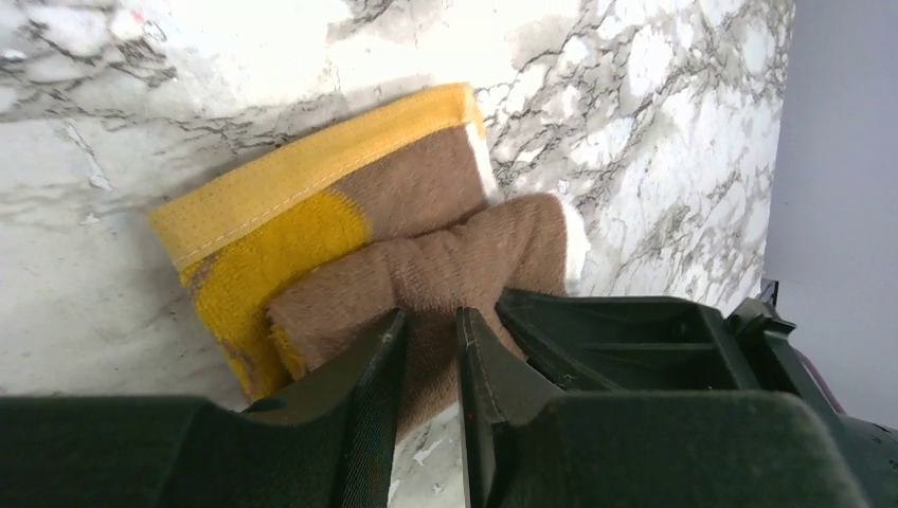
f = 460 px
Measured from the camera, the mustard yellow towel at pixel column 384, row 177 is 16 cm away.
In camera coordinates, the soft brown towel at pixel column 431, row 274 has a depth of 15 cm.
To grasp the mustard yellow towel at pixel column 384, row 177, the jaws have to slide left.
